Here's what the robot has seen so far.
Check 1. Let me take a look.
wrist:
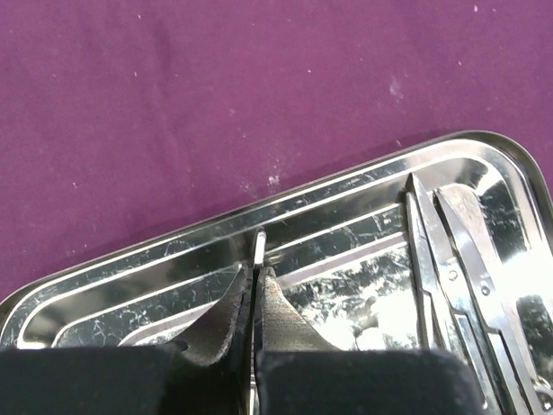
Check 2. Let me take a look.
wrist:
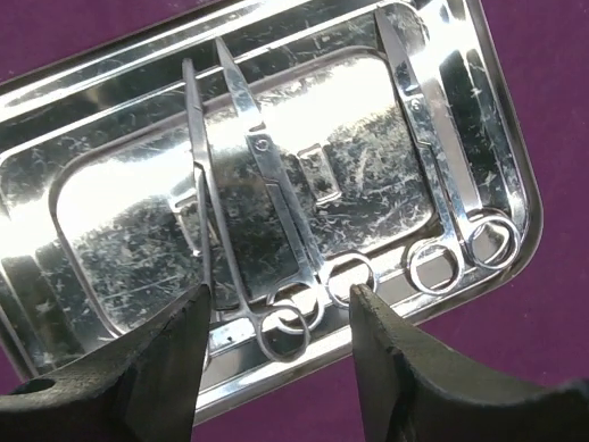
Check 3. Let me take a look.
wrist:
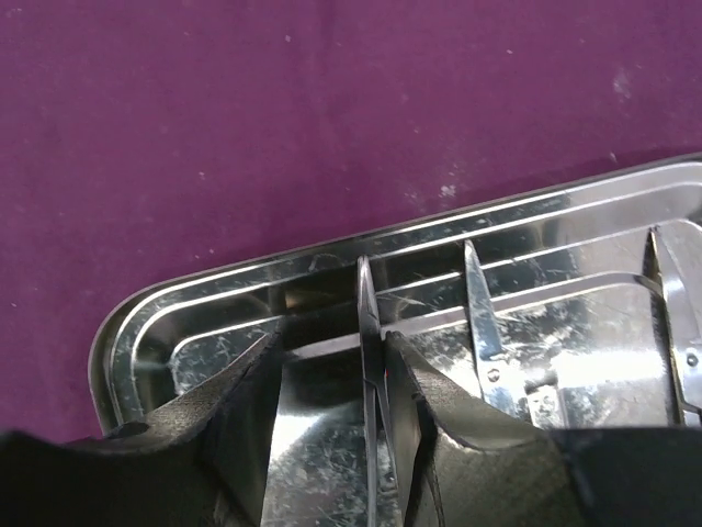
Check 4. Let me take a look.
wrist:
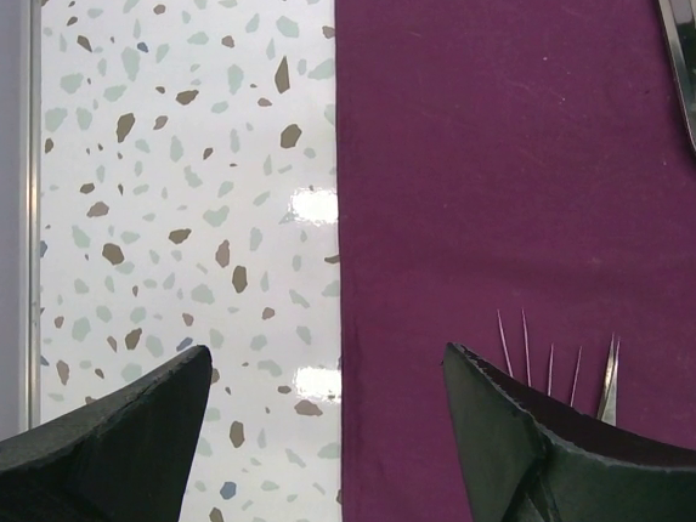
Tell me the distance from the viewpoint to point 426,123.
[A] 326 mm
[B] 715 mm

A

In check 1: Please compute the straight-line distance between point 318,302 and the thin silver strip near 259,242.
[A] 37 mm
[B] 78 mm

A

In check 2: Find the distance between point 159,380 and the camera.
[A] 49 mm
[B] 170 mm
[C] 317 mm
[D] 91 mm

D

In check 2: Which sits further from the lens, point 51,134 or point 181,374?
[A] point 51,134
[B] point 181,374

A

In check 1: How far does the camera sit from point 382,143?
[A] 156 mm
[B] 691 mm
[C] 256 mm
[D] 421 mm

A

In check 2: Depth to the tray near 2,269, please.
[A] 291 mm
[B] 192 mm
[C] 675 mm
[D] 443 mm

B

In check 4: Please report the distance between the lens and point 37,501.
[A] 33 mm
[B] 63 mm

B

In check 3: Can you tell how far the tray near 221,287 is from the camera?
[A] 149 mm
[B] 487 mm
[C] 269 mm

A

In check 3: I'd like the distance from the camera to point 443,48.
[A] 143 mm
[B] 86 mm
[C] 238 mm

A

